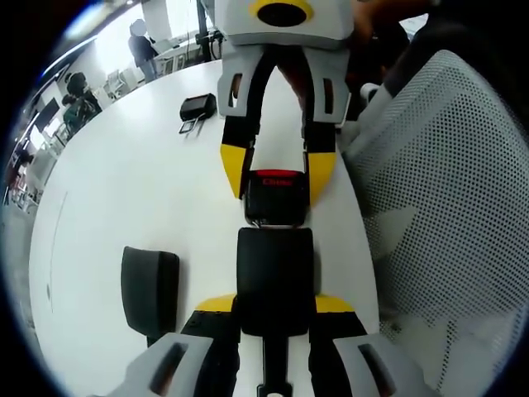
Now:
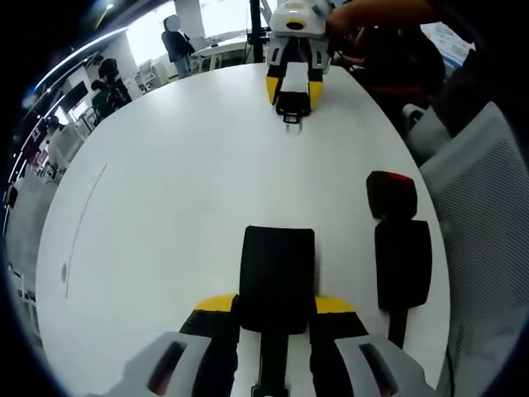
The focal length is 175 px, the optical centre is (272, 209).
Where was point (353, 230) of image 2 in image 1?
[231, 230]
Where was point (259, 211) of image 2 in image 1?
[150, 217]
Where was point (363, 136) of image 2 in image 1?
[273, 119]
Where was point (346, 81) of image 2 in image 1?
hidden
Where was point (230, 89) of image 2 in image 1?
[161, 96]
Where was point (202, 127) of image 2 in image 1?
[129, 141]
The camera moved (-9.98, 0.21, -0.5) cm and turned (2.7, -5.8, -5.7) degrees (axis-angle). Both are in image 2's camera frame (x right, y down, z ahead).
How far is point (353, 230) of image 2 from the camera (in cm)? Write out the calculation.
Same point in image 1: (231, 230)
Lens distortion: too large to triangulate
Depth by eye ≈ 15.5 cm
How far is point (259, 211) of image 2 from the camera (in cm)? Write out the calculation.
Same point in image 1: (150, 217)
Lens distortion: too large to triangulate
Depth by eye ≈ 17.0 cm
